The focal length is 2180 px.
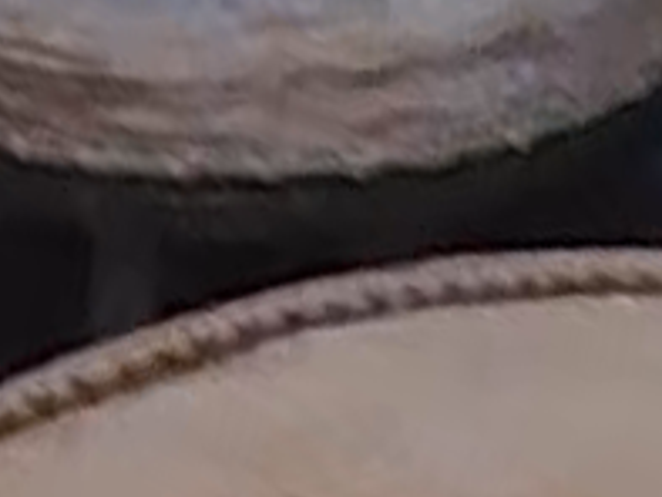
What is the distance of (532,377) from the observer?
47.36 inches

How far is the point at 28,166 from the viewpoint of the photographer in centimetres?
147.9

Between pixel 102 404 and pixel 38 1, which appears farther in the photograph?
pixel 38 1

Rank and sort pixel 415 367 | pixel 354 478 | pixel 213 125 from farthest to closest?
pixel 213 125, pixel 415 367, pixel 354 478

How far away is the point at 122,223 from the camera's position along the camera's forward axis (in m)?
1.452

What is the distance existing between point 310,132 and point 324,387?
0.862 ft

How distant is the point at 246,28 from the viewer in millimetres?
1439

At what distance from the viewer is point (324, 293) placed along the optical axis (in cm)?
126.9

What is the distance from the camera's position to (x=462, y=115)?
1400 millimetres

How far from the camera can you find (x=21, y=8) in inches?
57.68

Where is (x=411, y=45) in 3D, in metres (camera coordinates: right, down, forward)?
(0.053, -0.136, 1.456)

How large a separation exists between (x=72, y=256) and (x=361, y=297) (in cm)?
34.1

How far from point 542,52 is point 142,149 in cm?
27.8

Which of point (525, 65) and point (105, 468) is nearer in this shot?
point (105, 468)

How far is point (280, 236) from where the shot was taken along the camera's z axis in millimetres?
1372

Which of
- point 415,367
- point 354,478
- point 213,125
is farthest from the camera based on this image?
point 213,125

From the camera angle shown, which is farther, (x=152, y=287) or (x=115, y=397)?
(x=152, y=287)

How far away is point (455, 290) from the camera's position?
4.208 ft

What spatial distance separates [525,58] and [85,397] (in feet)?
1.412

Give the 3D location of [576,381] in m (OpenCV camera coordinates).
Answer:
(0.133, 0.072, 1.183)

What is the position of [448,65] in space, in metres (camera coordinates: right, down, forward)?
(0.077, -0.120, 1.432)

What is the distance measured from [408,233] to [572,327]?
0.444 feet
